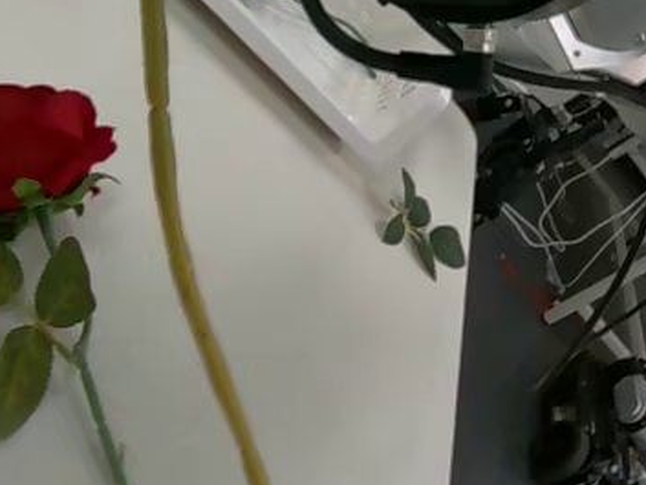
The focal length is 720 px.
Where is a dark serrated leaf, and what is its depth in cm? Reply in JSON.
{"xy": [64, 291], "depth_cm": 35.6}
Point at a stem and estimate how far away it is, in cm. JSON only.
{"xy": [79, 357], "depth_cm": 38.0}
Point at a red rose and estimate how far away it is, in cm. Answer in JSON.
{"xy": [6, 132], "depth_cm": 35.7}
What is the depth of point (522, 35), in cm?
33.1
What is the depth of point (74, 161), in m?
0.369
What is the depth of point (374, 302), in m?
0.644
